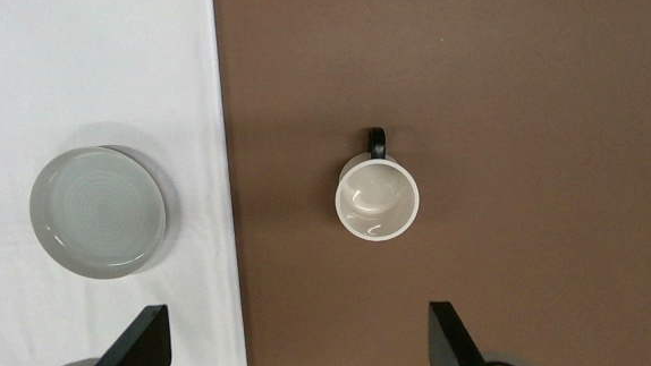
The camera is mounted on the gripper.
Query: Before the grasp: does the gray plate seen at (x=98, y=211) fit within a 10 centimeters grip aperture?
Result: no
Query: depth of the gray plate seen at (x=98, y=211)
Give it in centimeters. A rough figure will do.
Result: The depth is 60 centimeters.
